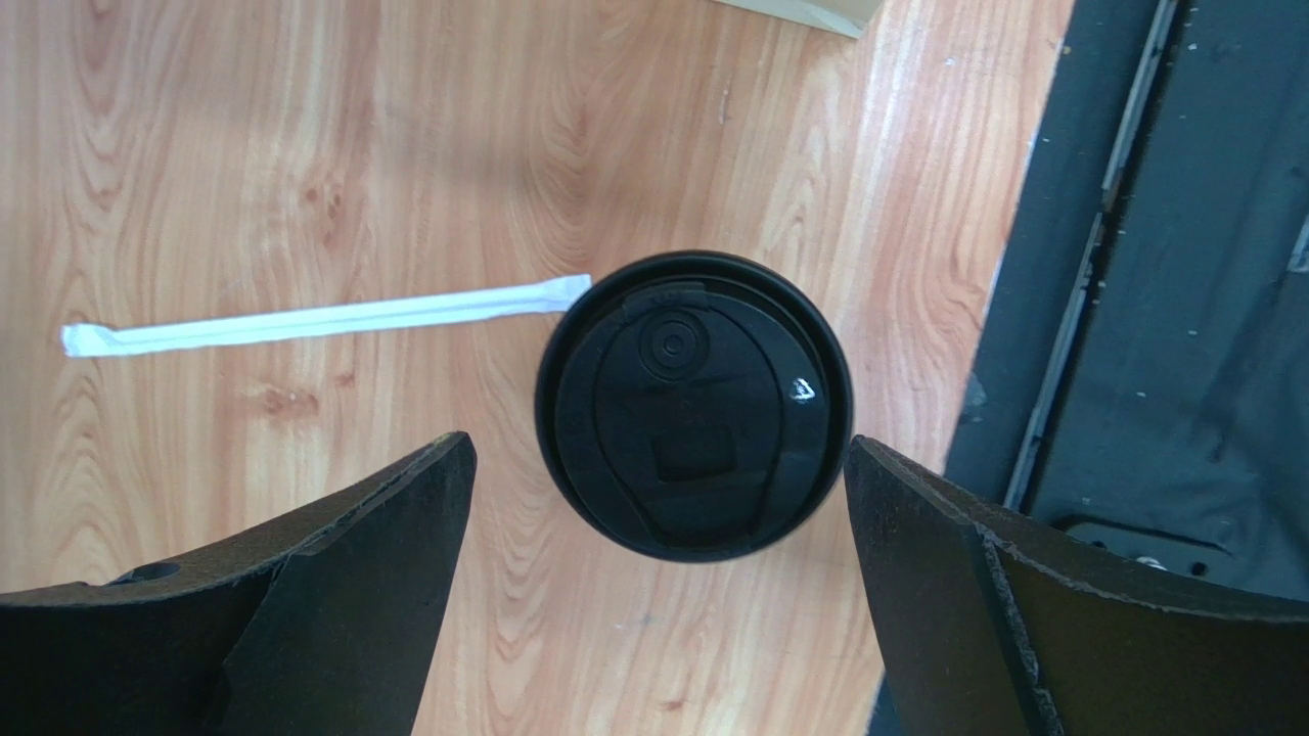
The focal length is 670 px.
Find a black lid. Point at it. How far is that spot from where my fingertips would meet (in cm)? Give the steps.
Where the fingertips would meet: at (660, 459), depth ≈ 14.9 cm
Black lid: at (697, 407), depth ≈ 17.2 cm
Ahead = object depth − fingertip depth = 17.2 − 14.9 = 2.3 cm
Right of the fingertips ≈ 1.0 cm
Down from the fingertips ≈ -1.0 cm
Total distance = √(ahead² + right² + down²) = √(2.3² + 1.0² + (-1.0)²) = 2.7 cm
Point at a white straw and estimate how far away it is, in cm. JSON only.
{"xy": [93, 340], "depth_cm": 29.3}
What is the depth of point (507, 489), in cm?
29.2
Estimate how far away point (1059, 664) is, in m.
0.071
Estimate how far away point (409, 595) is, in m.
0.113
